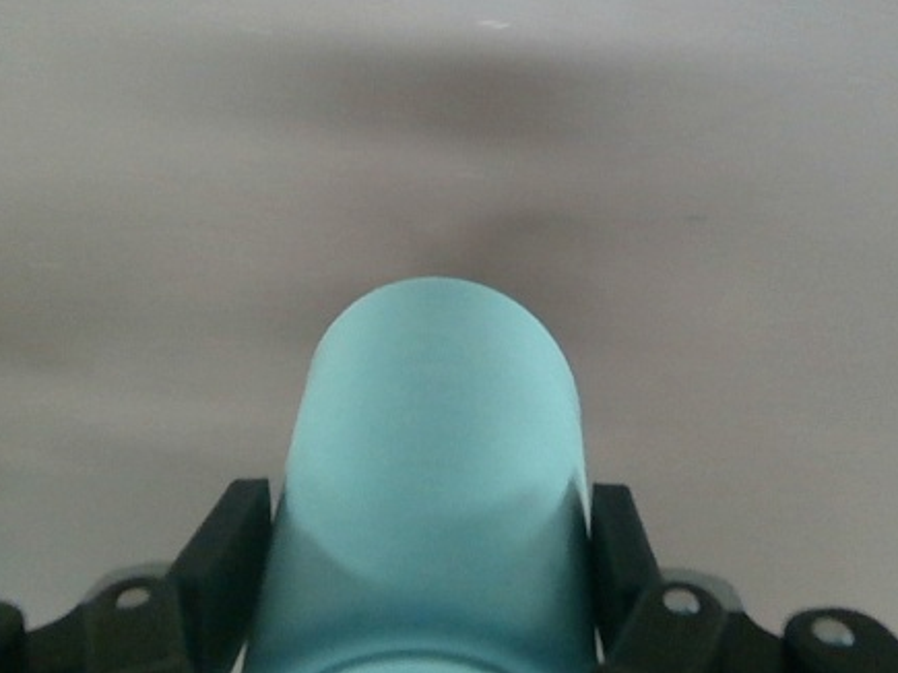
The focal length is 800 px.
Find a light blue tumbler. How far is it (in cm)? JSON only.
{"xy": [426, 599], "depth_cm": 11.7}
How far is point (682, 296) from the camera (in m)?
0.33
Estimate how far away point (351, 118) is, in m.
0.31
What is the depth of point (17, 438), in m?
0.35
